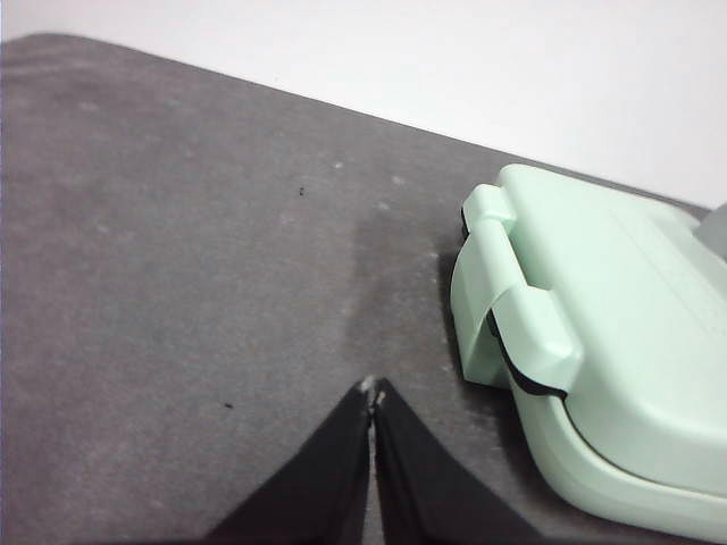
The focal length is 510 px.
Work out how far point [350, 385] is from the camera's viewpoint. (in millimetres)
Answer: 279 millimetres
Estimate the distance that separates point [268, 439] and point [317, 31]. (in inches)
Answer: 21.0 inches
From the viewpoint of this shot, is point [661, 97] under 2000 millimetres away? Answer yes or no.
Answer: Yes
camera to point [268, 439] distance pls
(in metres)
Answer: 0.238 metres
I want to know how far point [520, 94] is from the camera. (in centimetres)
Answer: 66.9 centimetres
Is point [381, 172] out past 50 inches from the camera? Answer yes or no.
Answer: No
